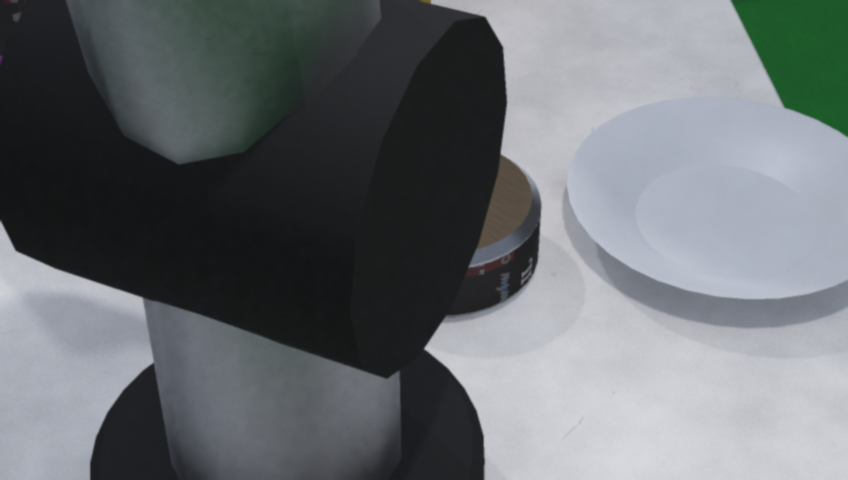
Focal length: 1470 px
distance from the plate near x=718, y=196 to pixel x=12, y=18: 32.4 centimeters
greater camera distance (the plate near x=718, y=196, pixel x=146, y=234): the plate near x=718, y=196
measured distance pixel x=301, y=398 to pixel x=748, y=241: 27.0 centimeters
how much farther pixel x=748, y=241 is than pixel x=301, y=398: 19.7 centimeters
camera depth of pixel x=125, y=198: 39.0 centimeters
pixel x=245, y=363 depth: 43.1 centimeters
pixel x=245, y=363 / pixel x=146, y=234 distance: 5.8 centimeters
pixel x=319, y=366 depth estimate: 43.5 centimeters
